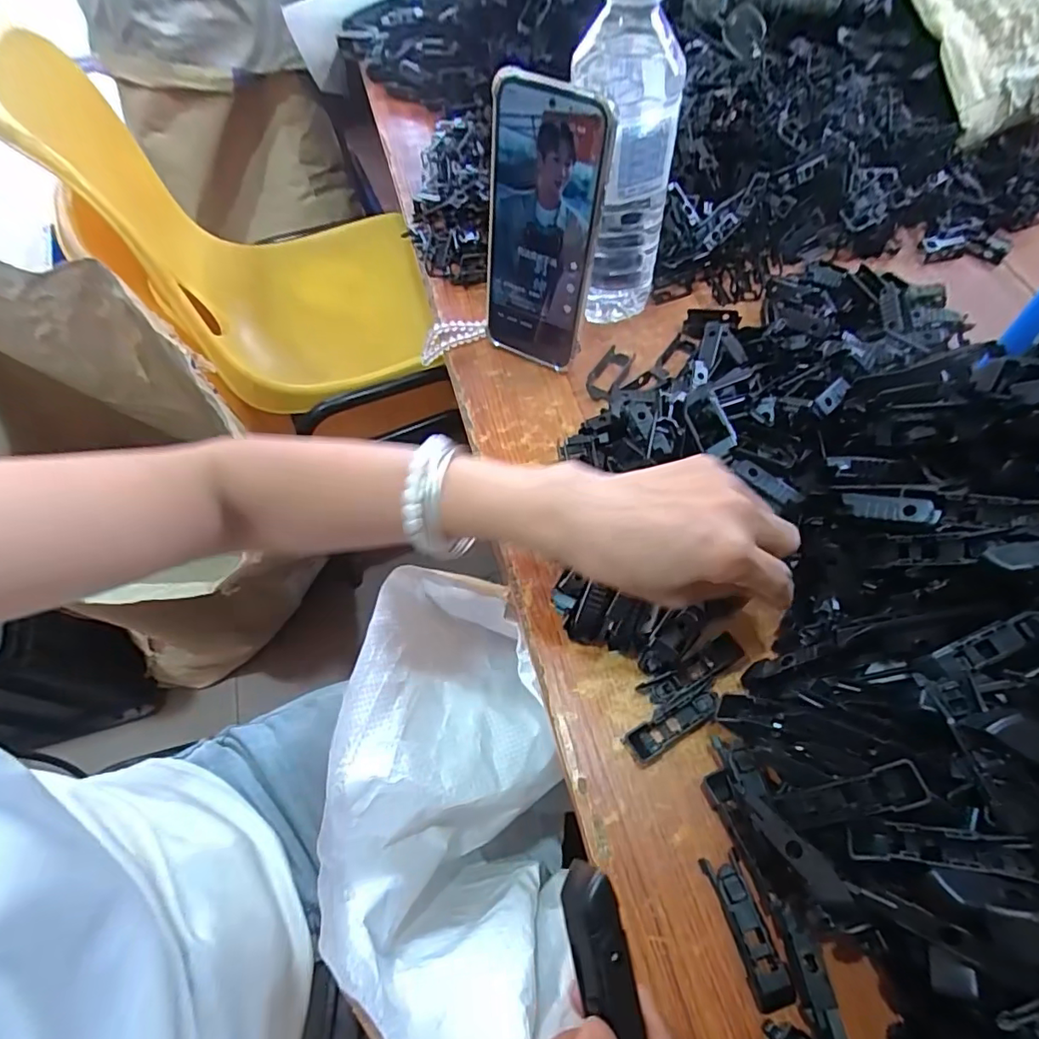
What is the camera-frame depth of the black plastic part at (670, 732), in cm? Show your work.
Opposite edges: (631, 754), (716, 693)
Real span across the view ≈ 6.1 cm
Span in pixels = √((716 - 631)² + (754 - 693)²) = 105 px
Focal length ≈ 530 px
Distance from the camera = focal length × real span / span in pixels = 530 × 6.1 / 105 = 30.8 cm
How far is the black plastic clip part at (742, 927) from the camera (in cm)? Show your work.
Opposite edges: (721, 864), (782, 1009)
Real span across the view ≈ 7.8 cm
Span in pixels = √((782 - 721)² + (1009 - 864)²) = 157 px
Distance from the camera = focal length × real span / span in pixels = 530 × 7.8 / 157 = 26.3 cm
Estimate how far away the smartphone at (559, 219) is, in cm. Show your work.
Opposite edges: (551, 78), (545, 367)
Real span across the view ≈ 20.3 cm
Span in pixels = √((551 - 545)² + (367 - 78)²) = 289 px
Distance from the camera = focal length × real span / span in pixels = 530 × 20.3 / 289 = 37.2 cm
